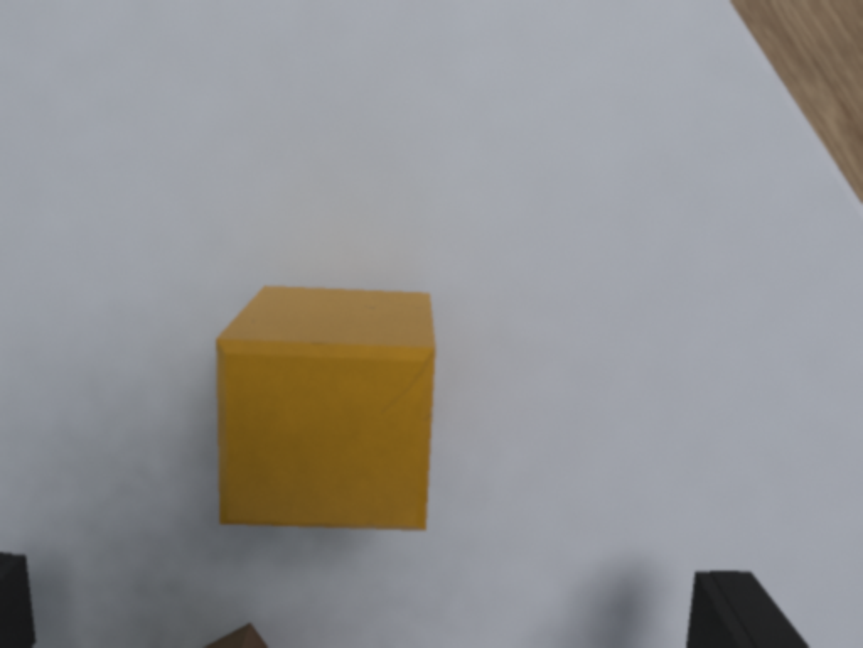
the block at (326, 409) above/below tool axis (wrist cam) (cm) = up 3.8
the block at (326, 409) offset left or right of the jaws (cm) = left 0.2
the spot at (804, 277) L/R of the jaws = right
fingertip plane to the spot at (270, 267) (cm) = 2.2
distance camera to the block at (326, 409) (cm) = 10.0
